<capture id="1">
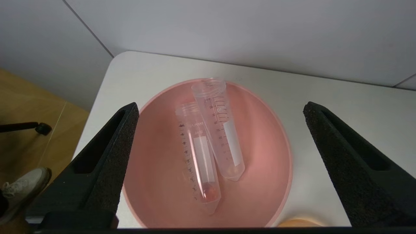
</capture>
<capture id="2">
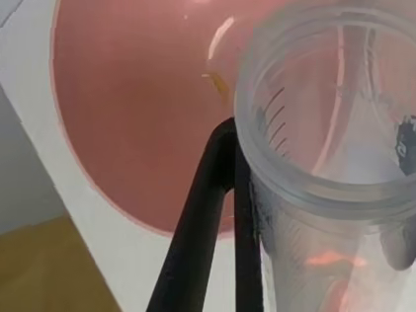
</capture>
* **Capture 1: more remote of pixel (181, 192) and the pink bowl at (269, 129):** Pixel (181, 192)
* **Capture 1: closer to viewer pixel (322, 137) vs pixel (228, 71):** Pixel (322, 137)
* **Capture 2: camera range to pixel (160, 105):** 344 mm
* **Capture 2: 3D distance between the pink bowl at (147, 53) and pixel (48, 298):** 1362 mm
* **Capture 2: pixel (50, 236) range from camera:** 1560 mm
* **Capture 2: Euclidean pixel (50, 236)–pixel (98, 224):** 1186 mm
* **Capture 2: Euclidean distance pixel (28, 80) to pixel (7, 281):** 1343 mm
